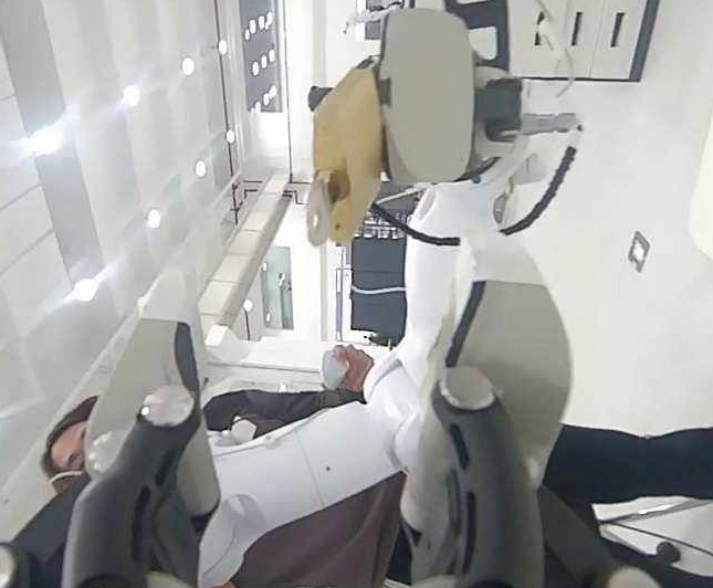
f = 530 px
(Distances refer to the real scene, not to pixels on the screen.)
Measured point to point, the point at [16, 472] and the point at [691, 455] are 5.63 meters apart.
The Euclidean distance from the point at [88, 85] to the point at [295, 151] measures 4.09 meters.
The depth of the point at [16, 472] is 4.86 meters.
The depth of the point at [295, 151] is 9.02 meters.
